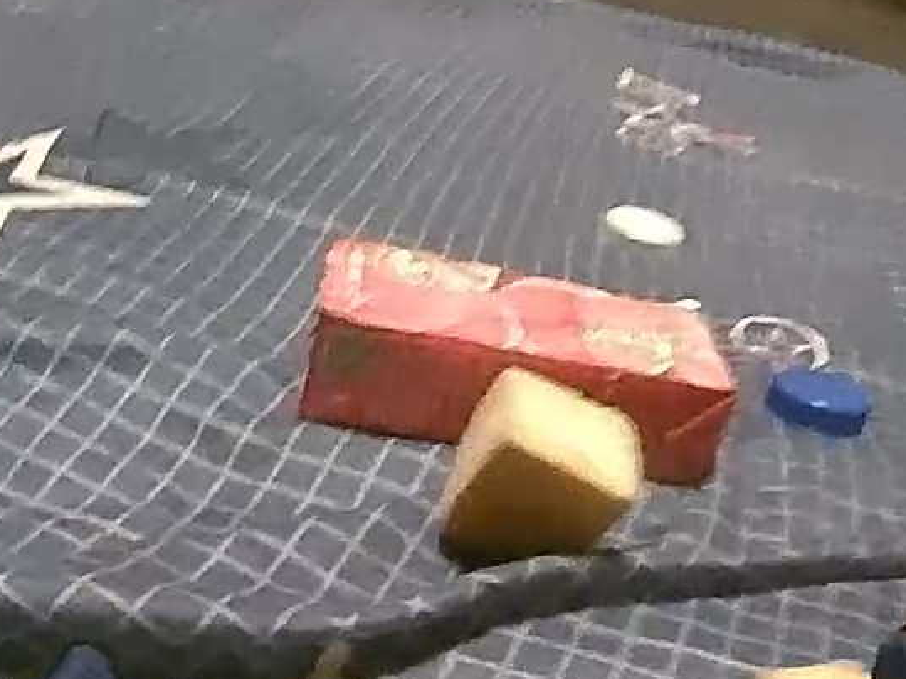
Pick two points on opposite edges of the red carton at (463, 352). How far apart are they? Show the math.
Physical span ~ 12.7 cm
Opposite edges: (315, 325), (732, 402)
Apparent span = sqrt((732 - 315)**2 + (402 - 325)**2) = 424 px
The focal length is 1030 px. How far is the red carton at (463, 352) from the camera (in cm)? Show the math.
Depth = focal length * physical span / apparent span = 1030 * 12.7 / 424 = 30.9 cm
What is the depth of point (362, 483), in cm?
28.5
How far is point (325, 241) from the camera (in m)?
0.409
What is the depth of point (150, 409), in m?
0.289
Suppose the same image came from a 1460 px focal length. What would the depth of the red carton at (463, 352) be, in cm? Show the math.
Depth = focal length * physical span / apparent span = 1460 * 12.7 / 424 = 43.7 cm
